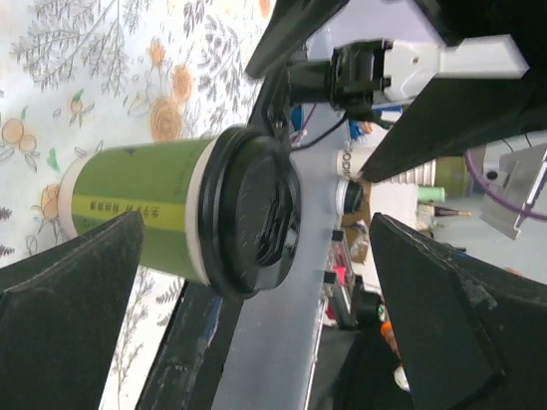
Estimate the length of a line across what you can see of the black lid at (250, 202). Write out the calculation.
True size ≈ 8.2 cm
Edge pixels: (243, 298), (256, 131)
Size in the image = sqrt((256 - 243)^2 + (298 - 131)^2) = 168 px
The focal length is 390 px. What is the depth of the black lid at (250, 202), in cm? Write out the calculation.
Distance = focal length * true size / size in the image = 390 * 8.2 / 168 = 19.0 cm
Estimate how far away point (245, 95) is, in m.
0.447
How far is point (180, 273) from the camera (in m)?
0.188
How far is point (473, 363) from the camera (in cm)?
7.9
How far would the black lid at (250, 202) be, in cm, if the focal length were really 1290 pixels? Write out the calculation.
Distance = focal length * true size / size in the image = 1290 * 8.2 / 168 = 63.0 cm
